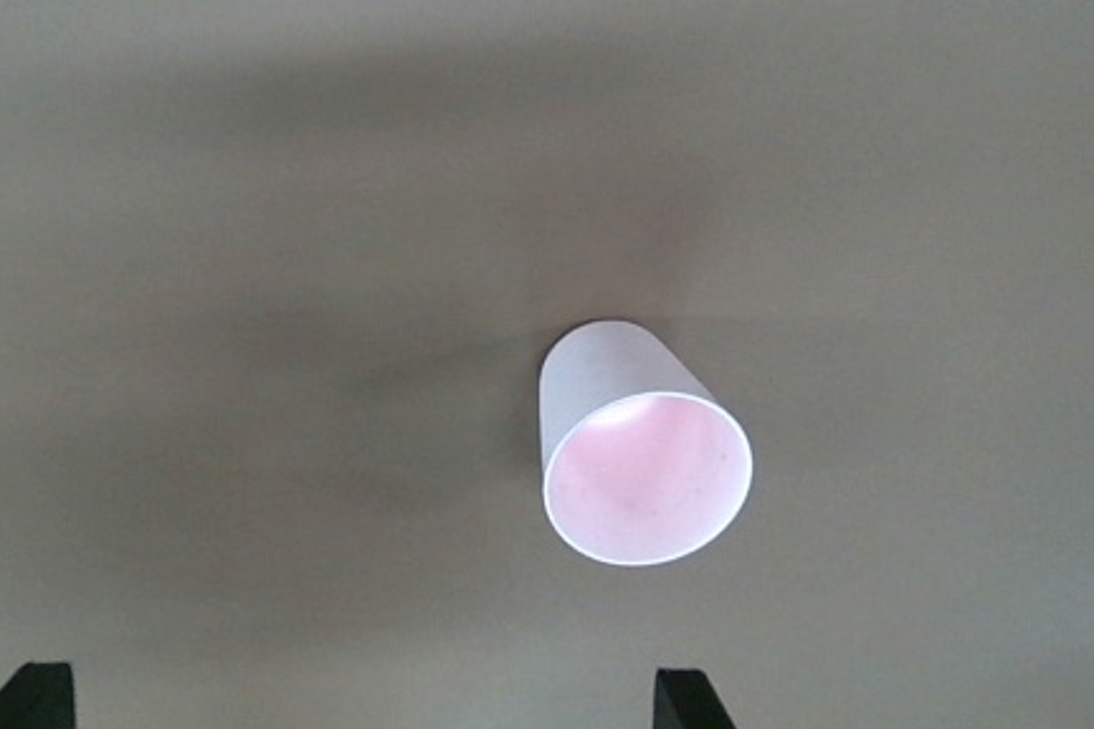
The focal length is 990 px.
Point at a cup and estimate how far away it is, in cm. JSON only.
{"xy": [644, 459], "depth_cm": 40.5}
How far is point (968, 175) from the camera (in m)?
0.396
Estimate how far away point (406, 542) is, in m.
0.459
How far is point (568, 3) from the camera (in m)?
0.359
